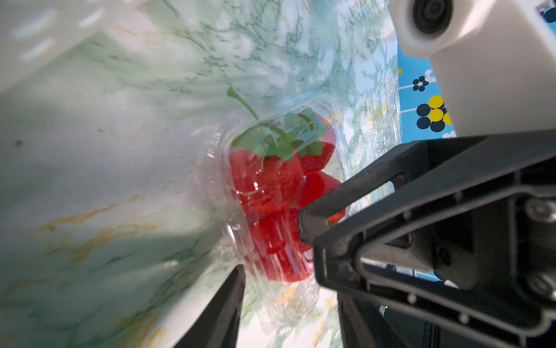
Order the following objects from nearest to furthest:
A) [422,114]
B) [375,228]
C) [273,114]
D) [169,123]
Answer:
[375,228], [169,123], [273,114], [422,114]

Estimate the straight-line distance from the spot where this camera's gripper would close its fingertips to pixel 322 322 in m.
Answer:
0.14

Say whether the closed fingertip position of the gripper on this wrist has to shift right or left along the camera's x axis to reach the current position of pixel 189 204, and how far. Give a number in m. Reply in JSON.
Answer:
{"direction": "left", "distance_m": 0.048}

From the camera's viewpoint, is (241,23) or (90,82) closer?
(90,82)

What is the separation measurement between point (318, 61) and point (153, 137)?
0.15 metres

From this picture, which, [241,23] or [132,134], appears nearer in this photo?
[132,134]

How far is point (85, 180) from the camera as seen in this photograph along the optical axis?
0.224ft

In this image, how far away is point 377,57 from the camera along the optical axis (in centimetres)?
31.7

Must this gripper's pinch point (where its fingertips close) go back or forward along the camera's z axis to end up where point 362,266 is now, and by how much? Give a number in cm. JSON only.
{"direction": "back", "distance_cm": 3.2}

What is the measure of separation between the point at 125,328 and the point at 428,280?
11.5 cm

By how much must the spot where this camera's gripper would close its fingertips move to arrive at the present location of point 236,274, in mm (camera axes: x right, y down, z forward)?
(-21, -6, -11)

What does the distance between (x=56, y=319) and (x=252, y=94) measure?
0.12m

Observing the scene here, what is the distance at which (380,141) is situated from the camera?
0.33m

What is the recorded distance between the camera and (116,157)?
74mm

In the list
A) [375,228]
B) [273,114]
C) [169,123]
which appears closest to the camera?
[375,228]

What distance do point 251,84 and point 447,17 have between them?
0.10 meters

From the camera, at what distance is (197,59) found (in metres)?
0.10

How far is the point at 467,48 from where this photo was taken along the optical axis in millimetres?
83

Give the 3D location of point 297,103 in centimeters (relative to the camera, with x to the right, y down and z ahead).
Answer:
(0.9, -4.7, 15.9)

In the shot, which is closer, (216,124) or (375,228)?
(375,228)

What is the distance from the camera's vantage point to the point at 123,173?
76 mm

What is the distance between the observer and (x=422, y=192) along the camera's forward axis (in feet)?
0.21

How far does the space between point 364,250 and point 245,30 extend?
0.418 feet

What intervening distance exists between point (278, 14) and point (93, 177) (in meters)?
0.14

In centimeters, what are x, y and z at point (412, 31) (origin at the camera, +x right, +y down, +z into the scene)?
(6.2, -6.1, 9.5)

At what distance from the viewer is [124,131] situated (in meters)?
0.08

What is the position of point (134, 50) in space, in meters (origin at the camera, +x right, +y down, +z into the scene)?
(-0.061, -0.043, 0.078)
